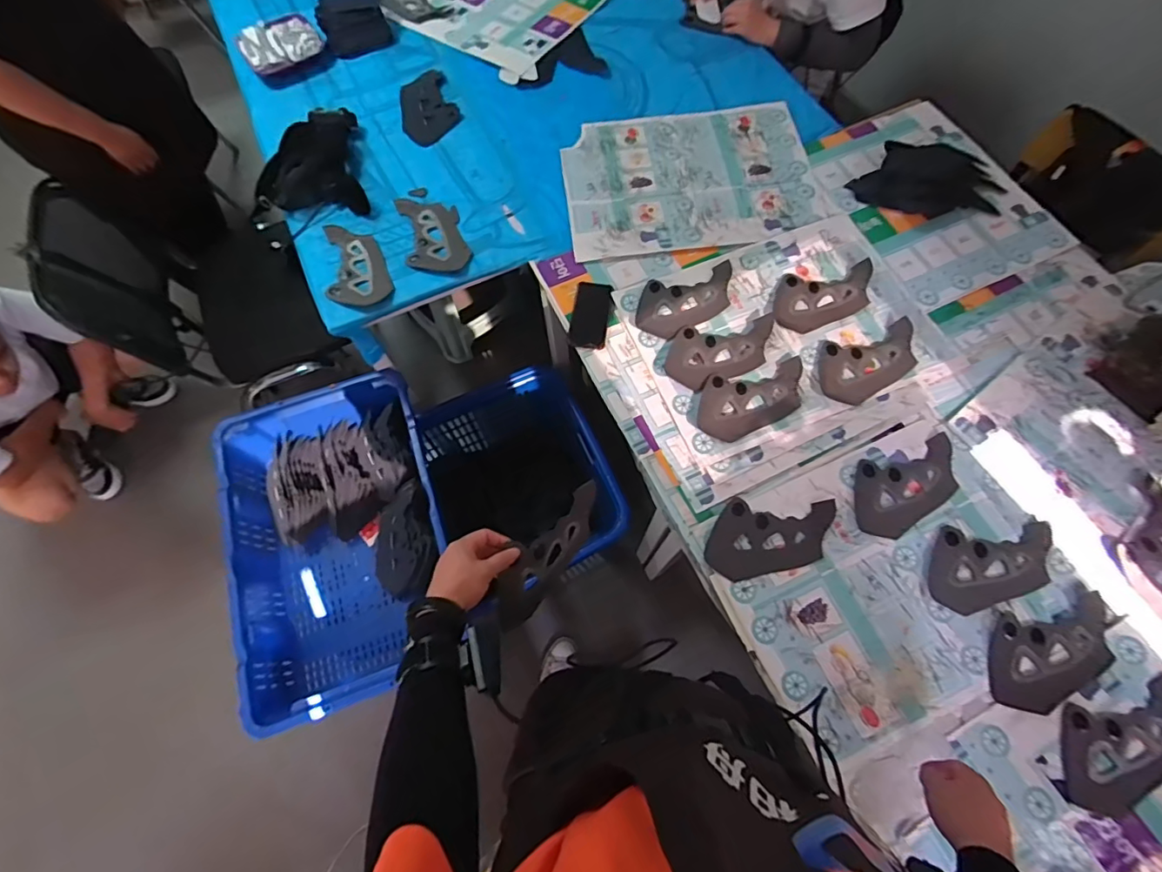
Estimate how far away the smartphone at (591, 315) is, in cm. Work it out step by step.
Opposite edges: (598, 283), (583, 349)
Physical span parallel to the image plane ~ 13.1 cm
Span in pixels = sqrt((598 - 583)**2 + (349 - 283)**2) = 68 px
Focal length ~ 520 px
Depth = focal length * physical span / span in pixels = 520 * 13.1 / 68 = 100.2 cm
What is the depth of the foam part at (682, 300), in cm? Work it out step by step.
Opposite edges: (634, 317), (728, 292)
Physical span parallel to the image plane ~ 18.7 cm
Span in pixels = sqrt((728 - 634)**2 + (317 - 292)**2) = 97 px
Depth = focal length * physical span / span in pixels = 520 * 18.7 / 97 = 100.2 cm
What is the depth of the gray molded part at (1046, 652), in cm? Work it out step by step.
Opposite edges: (986, 655), (1114, 655)
Physical span parallel to the image plane ~ 19.6 cm
Span in pixels = 1114 - 986 = 128 px
Depth = focal length * physical span / span in pixels = 520 * 19.6 / 128 = 79.6 cm
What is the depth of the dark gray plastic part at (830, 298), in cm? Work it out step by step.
Opposite edges: (771, 308), (867, 288)
Physical span parallel to the image plane ~ 19.0 cm
Span in pixels = sqrt((867 - 771)**2 + (308 - 288)**2) = 98 px
Depth = focal length * physical span / span in pixels = 520 * 19.0 / 98 = 100.8 cm
